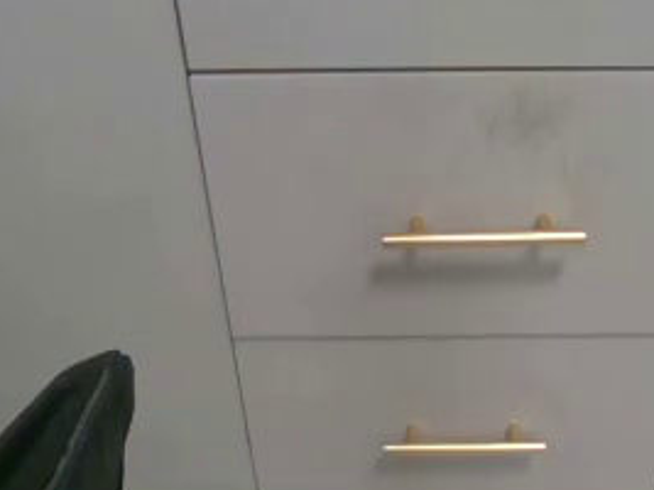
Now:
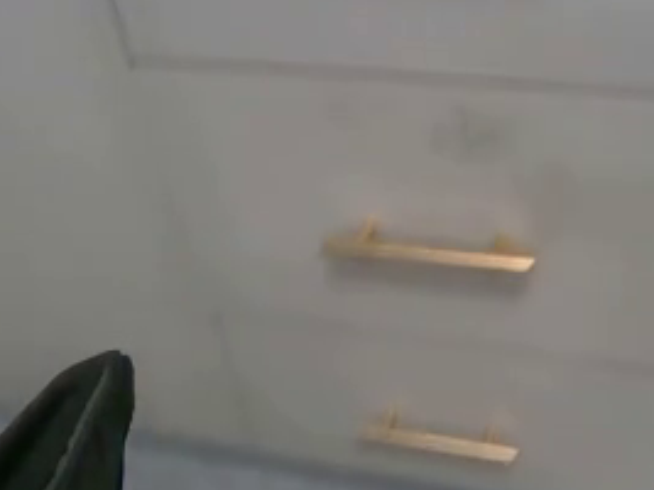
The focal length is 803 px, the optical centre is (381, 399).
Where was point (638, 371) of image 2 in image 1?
[653, 338]
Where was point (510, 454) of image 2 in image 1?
[538, 448]
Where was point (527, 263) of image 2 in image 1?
[573, 236]
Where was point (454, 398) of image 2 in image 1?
[477, 400]
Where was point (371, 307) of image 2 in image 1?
[407, 313]
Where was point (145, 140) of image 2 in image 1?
[196, 158]
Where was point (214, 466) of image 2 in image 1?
out of view
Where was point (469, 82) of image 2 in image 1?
[531, 68]
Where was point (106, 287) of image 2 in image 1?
[112, 337]
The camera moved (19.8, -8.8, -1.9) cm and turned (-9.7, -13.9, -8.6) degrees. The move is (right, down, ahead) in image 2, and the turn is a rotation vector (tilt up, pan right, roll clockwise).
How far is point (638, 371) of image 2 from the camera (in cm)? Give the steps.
Match in image 1: (653, 338)
Lens distortion: small
With the camera's turn undone = (653, 338) rotated by (9.7, 13.9, 8.6) degrees = (924, 246)
Shift in x = 924 - 638 = 286 px
Pixels from centre = 924 - 381 = 543 px
Depth = (focal length · move right - pixels from centre · move ahead) / shift = (803 · 19.8 - 543 · (-1.9)) / 286 = (15899.4 - (-1031.7)) / 286 = 16931.1 / 286 = 59.2 cm
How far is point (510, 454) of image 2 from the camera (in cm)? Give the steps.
Match in image 1: (538, 448)
Lens distortion: small
With the camera's turn undone = (538, 448) rotated by (9.7, 13.9, 8.6) degrees = (755, 350)
Shift in x = 755 - 510 = 245 px
Pixels from centre = 755 - 381 = 374 px
Depth = (focal length · move right - pixels from centre · move ahead) / shift = (803 · 19.8 - 374 · (-1.9)) / 245 = (15899.4 - (-710.6)) / 245 = 16610 / 245 = 67.8 cm
